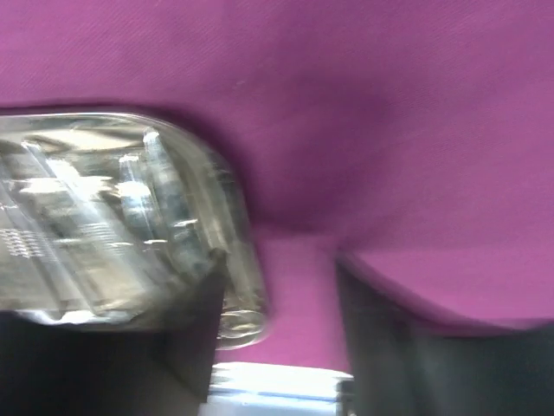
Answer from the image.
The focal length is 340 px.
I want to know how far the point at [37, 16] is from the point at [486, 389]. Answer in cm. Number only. 12.7
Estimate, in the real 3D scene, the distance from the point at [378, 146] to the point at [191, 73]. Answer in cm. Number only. 6.2
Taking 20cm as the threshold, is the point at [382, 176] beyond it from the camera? no
